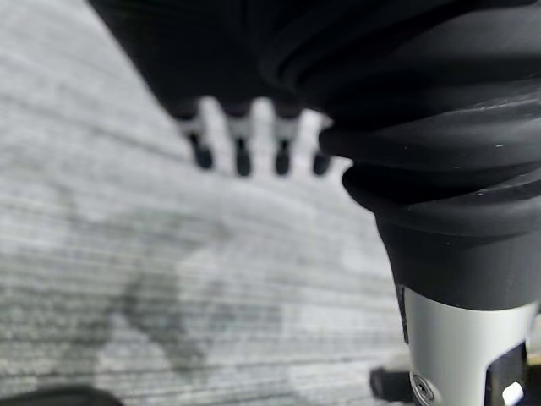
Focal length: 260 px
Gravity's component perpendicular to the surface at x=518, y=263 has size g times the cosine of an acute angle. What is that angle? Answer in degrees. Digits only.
62
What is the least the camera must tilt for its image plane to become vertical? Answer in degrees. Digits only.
46
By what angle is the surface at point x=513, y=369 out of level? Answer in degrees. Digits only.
50
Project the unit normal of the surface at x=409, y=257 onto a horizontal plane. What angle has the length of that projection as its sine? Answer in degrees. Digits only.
76
